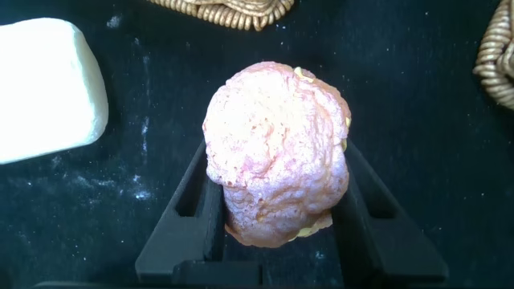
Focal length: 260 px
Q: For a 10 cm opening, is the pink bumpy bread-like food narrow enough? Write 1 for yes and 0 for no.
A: 1
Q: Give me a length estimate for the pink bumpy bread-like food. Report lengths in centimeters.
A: 7.6 cm
